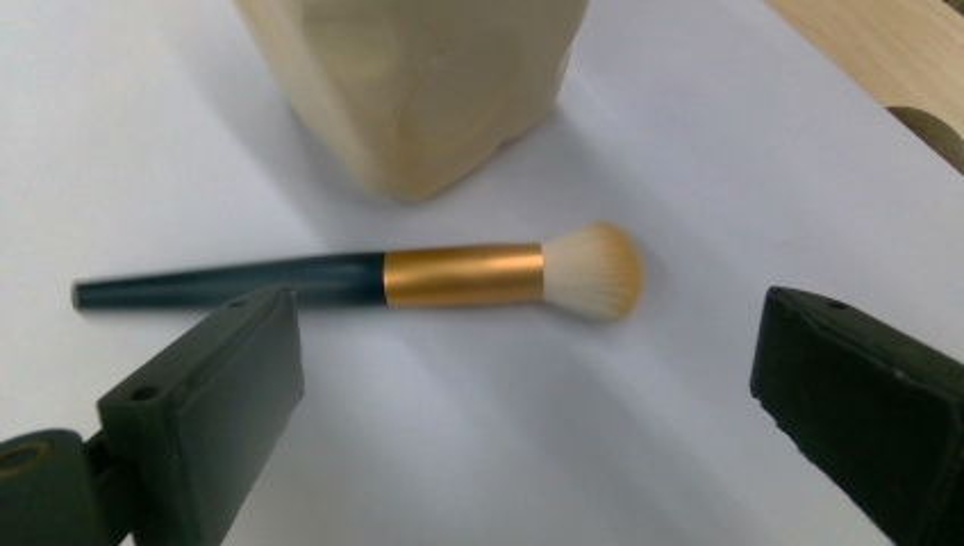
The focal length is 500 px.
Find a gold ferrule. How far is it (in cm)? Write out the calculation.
Pixel: (469, 276)
Edges: (384, 280), (541, 272)
Size in pixels = √((541 - 384)² + (280 - 272)²) = 157 px
Actual size ≈ 4.5 cm
Distance from the camera = focal length × actual size / size in pixels = 500 × 4.5 / 157 = 14.3 cm
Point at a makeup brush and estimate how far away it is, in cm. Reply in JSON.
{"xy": [576, 271], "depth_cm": 13.8}
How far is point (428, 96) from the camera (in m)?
0.115
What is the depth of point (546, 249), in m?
0.141
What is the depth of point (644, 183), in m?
0.173
